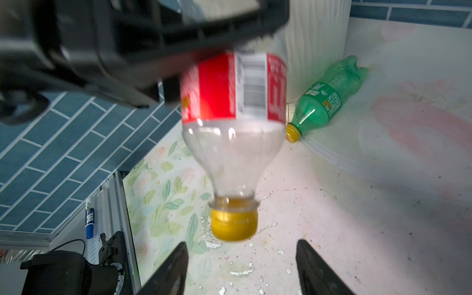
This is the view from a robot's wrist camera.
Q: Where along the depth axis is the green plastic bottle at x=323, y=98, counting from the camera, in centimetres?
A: 26.1 cm.
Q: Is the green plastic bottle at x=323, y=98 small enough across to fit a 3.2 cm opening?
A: Nope.
